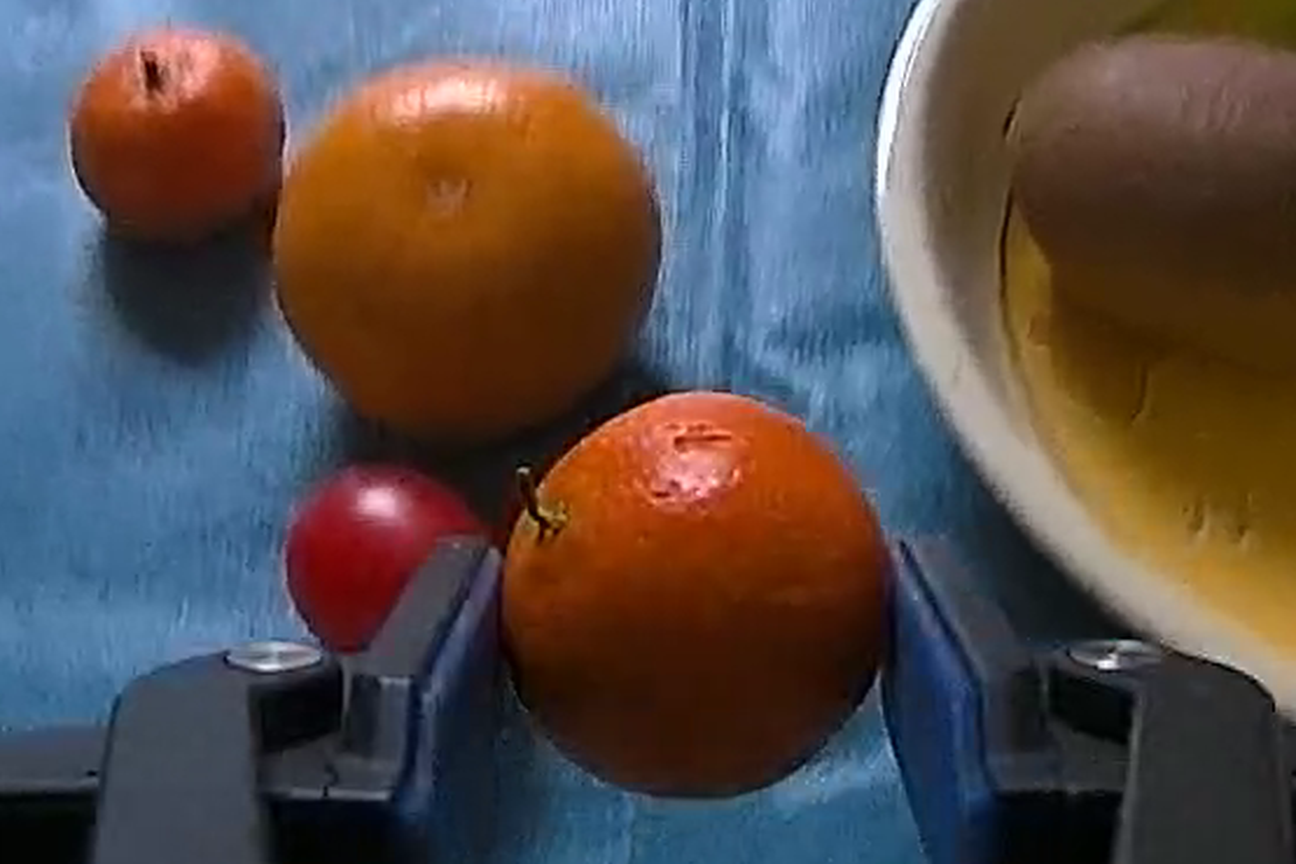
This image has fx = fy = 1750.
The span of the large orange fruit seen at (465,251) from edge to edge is 2.2 in.
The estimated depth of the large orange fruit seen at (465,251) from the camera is 9.6 in.
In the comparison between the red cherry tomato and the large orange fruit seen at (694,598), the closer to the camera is the large orange fruit.
